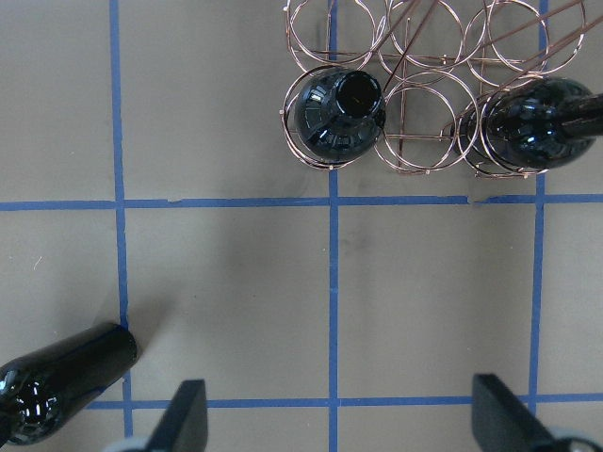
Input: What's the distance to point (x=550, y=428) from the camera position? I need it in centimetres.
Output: 52.4 cm
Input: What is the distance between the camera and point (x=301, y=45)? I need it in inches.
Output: 18.8 in
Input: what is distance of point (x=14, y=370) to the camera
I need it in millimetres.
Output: 344 mm
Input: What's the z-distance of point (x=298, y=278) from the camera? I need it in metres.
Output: 0.507 m
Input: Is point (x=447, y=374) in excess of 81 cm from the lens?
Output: no
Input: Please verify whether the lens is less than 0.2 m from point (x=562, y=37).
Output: no
